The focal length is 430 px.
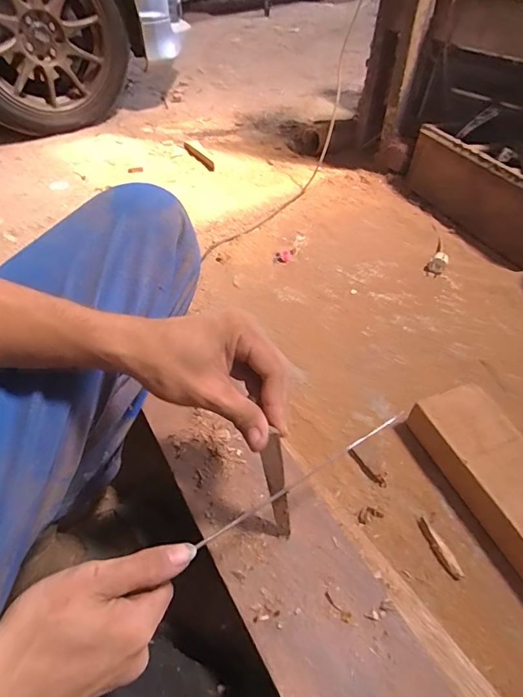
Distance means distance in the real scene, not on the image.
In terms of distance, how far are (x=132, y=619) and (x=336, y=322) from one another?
0.660m

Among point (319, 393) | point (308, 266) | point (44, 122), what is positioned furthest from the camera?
point (44, 122)

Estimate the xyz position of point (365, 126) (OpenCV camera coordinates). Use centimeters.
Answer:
(35.6, -76.2, 146.8)

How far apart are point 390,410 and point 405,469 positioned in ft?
0.352

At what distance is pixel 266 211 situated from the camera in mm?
1182

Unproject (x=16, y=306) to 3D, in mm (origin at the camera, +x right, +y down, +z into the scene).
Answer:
(-162, -28, 282)

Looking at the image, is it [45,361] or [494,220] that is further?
[494,220]

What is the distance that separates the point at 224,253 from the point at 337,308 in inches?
12.41

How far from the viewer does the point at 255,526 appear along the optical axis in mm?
388

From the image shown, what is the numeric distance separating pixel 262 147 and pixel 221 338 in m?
1.450

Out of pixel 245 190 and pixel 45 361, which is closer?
pixel 45 361

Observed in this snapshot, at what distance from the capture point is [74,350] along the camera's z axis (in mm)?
289

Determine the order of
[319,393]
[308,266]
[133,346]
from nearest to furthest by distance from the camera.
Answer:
[133,346], [319,393], [308,266]

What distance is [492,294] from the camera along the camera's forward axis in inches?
35.51

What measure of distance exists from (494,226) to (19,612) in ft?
3.677

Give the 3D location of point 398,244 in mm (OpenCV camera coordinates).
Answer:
(331, -251, 1036)

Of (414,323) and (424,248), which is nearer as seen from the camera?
(414,323)

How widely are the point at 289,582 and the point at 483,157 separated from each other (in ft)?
3.367

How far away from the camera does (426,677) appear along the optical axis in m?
0.315

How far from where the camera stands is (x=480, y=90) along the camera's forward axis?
4.248 ft

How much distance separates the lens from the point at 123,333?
0.947ft

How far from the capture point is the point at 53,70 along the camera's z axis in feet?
5.329

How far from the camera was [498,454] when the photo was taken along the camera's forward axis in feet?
1.916
